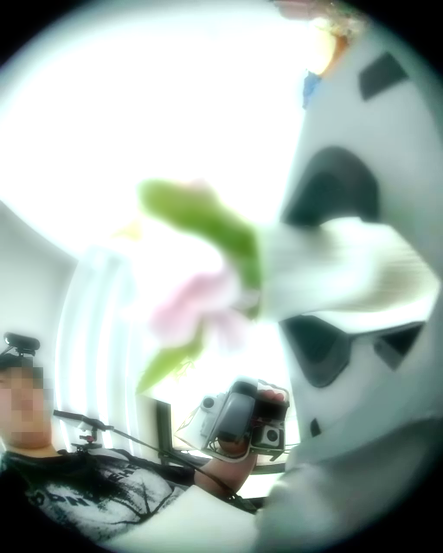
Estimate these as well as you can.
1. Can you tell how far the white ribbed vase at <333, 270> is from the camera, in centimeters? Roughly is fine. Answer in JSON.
{"value_cm": 7}
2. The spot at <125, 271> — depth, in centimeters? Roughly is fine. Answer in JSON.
{"value_cm": 108}
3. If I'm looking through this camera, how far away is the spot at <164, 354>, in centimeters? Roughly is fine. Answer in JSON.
{"value_cm": 6}
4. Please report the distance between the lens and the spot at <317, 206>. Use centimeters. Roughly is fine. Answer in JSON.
{"value_cm": 6}
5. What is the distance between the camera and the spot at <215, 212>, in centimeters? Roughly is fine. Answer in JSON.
{"value_cm": 7}
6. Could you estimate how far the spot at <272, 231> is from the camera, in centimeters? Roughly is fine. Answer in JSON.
{"value_cm": 7}
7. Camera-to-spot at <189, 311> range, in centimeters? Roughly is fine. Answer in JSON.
{"value_cm": 6}
